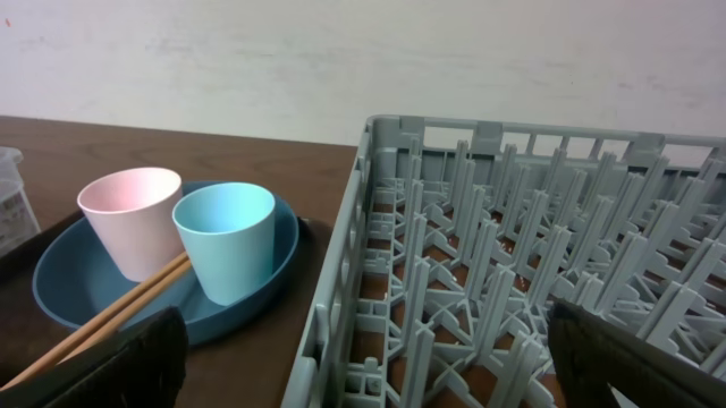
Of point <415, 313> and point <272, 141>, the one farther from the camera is point <272, 141>.
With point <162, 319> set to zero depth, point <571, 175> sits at 0.34 meters.
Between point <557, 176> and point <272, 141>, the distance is 0.43 meters.
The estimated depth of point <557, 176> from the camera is 0.42 meters.
